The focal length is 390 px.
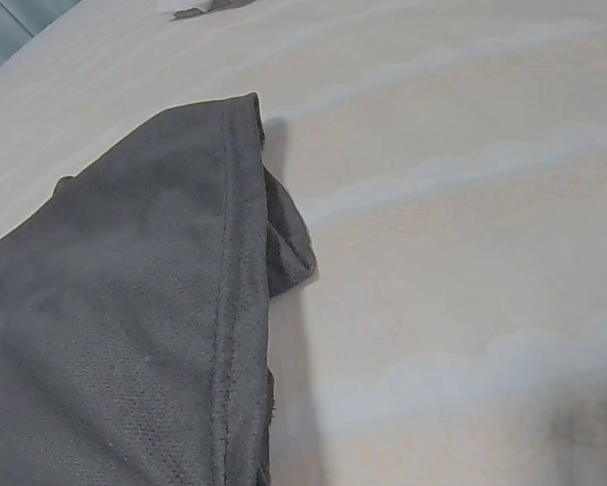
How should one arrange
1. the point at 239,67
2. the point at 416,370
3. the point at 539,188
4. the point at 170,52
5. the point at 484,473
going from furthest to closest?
1. the point at 170,52
2. the point at 239,67
3. the point at 539,188
4. the point at 416,370
5. the point at 484,473

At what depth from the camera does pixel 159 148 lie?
0.171m

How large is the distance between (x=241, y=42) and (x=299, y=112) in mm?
123

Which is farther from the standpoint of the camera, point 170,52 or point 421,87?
point 170,52

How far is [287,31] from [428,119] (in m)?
0.148

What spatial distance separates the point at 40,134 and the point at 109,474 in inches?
15.35

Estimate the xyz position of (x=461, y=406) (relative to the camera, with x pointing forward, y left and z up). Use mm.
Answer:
(96, -43, -40)

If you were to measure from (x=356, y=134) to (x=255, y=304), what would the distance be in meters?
0.097

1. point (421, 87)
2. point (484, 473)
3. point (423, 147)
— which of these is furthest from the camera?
point (421, 87)

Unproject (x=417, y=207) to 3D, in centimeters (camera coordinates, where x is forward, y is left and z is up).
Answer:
(14.2, -4.0, 1.3)

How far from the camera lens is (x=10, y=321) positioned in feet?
0.486

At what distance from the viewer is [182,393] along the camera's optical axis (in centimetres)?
10.3

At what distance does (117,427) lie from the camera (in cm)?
10.0

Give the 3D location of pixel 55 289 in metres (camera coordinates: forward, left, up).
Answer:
(0.150, 0.108, -0.015)

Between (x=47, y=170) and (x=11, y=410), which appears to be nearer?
(x=11, y=410)

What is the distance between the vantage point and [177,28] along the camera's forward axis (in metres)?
0.370

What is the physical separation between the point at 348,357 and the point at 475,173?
0.271 feet

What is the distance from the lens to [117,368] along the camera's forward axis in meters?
0.113

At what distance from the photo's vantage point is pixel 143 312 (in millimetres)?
127

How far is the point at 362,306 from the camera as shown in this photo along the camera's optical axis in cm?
12.3

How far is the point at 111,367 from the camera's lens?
0.114m

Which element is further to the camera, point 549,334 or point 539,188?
point 539,188

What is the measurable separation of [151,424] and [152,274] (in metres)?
0.058
